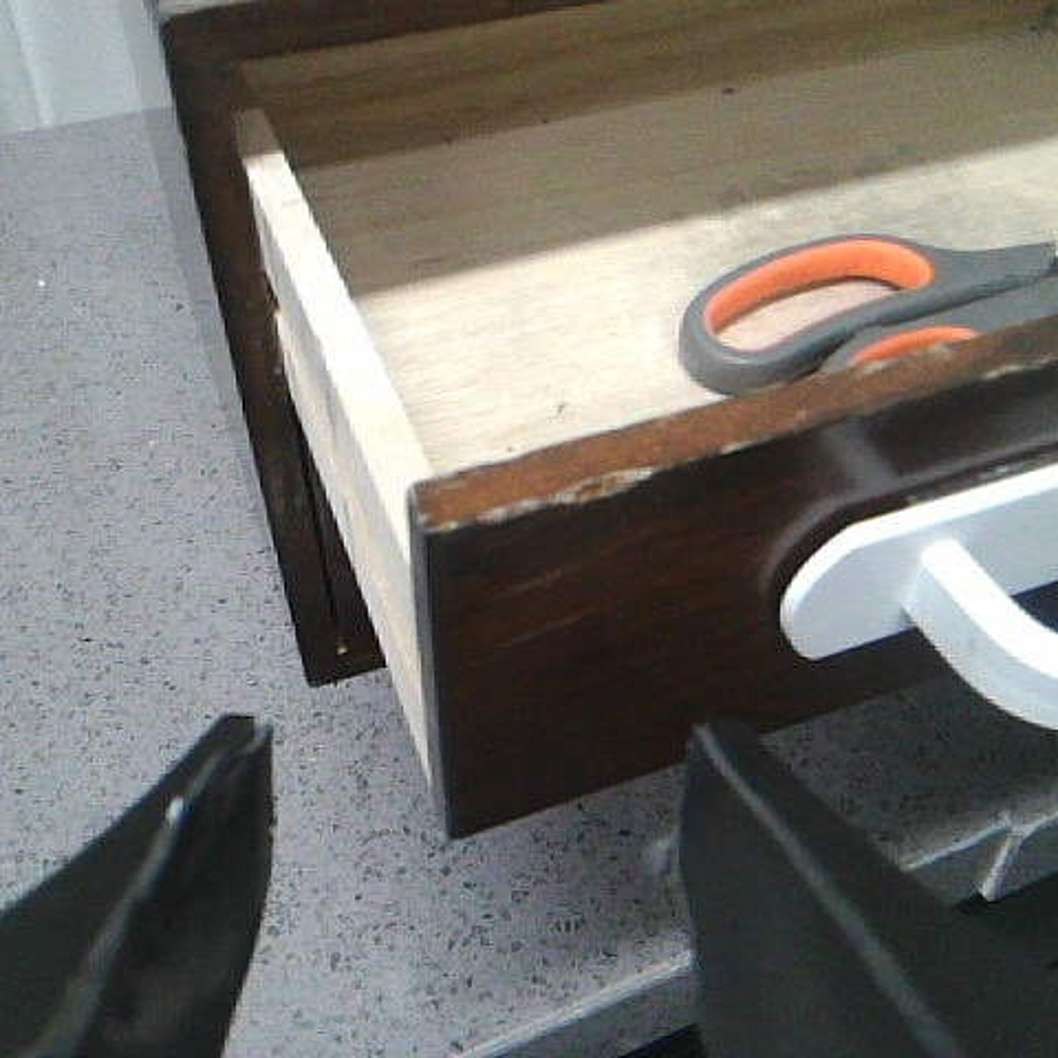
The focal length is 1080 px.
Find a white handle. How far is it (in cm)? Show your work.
Pixel: (909, 567)
Edges: (970, 489), (1038, 722)
Apparent span = sqrt((1038 - 970)^2 + (722 - 489)^2) = 243 px
Real span ≈ 3.5 cm
Depth = focal length * real span / apparent span = 1080 * 3.5 / 243 = 15.6 cm
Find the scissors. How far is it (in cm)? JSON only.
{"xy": [953, 296], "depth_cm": 28.6}
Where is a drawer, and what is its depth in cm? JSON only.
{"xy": [472, 221], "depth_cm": 32.5}
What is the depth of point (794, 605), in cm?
17.0
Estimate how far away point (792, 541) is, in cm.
16.6
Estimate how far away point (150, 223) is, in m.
0.59
